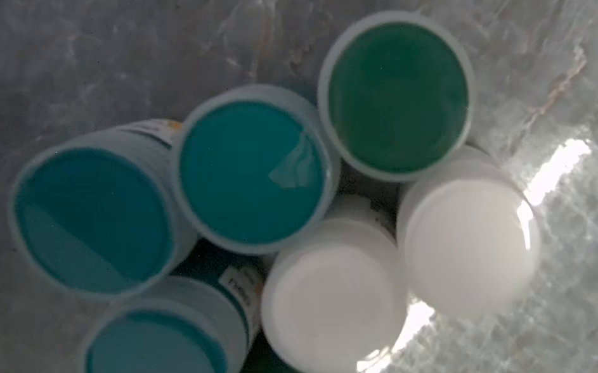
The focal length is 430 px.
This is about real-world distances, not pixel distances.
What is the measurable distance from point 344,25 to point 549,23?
0.185ft

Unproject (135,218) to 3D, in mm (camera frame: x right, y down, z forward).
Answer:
(-32, 6, 103)

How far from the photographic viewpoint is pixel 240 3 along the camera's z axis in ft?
0.388

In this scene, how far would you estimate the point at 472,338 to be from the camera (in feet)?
0.432

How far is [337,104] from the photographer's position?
88mm

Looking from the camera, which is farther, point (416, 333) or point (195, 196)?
point (416, 333)

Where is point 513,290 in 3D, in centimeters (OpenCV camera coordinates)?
(4.9, 2.3, 9.1)

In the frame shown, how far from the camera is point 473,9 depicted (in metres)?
0.105

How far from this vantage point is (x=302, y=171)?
0.093 meters

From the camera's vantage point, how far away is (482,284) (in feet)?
0.303

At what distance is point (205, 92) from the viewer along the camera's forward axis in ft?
0.416

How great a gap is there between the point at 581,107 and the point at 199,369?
11.7cm

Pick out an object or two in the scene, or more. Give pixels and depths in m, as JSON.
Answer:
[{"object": "green can", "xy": [397, 96], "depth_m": 0.085}, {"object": "paint cans", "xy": [253, 168], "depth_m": 0.095}]

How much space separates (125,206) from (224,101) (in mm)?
30

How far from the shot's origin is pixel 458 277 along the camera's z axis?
0.093m

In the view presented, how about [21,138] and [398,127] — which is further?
[21,138]

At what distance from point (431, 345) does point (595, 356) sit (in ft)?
0.185

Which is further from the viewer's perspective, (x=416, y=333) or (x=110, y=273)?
(x=416, y=333)
